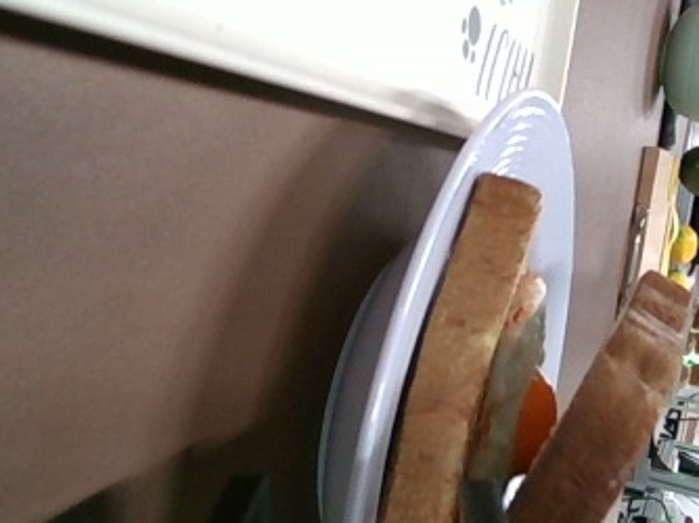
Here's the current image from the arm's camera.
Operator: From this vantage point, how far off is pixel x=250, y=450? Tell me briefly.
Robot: I'd estimate 19.4 cm.
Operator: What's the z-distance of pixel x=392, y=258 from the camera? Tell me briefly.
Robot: The depth is 25.0 cm.
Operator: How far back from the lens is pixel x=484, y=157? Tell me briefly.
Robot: Maybe 21.3 cm.
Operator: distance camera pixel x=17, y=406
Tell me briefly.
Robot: Approximately 12.9 cm.
